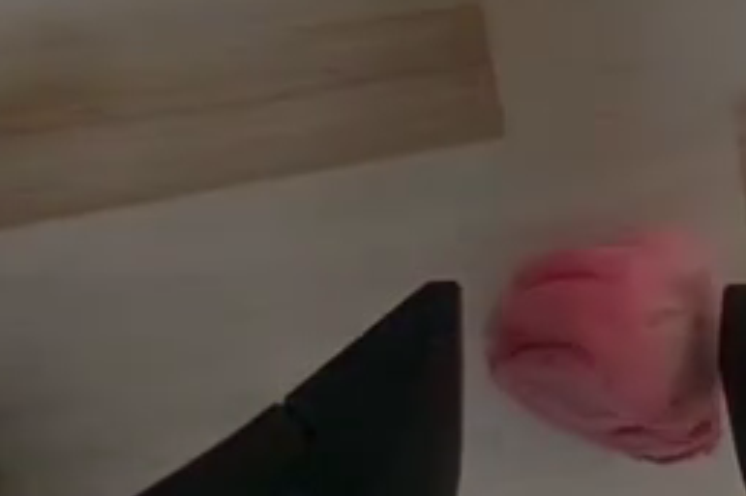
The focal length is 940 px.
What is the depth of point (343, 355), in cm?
8.5
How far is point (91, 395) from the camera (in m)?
0.127
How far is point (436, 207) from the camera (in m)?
0.123
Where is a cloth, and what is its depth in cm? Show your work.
Position in the image: (602, 335)
Edges: (602, 249), (606, 446)
Size in the image = sqrt((606 - 602)^2 + (446 - 249)^2) = 197 px
Real size: about 2.5 cm
Depth = focal length * real size / size in the image = 940 * 2.5 / 197 = 11.9 cm
